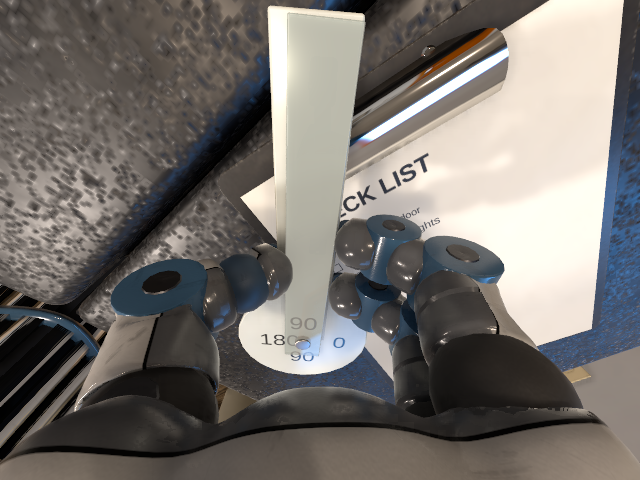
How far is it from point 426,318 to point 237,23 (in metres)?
0.147

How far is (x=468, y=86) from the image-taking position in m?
0.111

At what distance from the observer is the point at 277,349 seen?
0.148m

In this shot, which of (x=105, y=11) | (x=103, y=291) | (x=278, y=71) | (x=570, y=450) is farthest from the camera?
(x=103, y=291)

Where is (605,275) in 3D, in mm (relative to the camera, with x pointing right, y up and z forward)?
(247, -31, 198)

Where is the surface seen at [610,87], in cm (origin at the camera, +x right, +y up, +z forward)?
(15.5, 8.2, 12.2)

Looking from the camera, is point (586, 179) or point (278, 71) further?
point (586, 179)

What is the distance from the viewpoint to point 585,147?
0.139 m

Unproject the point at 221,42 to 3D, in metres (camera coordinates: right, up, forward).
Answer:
(-0.048, 0.096, 0.111)

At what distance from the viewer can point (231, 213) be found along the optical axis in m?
0.159

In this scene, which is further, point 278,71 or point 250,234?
point 250,234

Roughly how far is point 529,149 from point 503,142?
0.060ft

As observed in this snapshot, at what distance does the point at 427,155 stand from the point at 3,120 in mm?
236

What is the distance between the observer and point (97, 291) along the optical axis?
0.198 meters

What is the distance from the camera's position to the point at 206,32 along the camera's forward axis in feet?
0.357

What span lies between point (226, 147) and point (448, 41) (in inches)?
6.20

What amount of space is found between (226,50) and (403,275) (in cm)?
13.4

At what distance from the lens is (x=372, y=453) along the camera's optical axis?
0.027 m

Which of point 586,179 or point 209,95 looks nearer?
point 209,95

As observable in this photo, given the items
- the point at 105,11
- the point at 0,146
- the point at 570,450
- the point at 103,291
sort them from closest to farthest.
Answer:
1. the point at 570,450
2. the point at 105,11
3. the point at 0,146
4. the point at 103,291

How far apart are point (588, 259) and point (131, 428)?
0.951 feet

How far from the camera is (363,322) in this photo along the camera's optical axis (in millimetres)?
106

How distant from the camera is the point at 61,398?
38.4cm
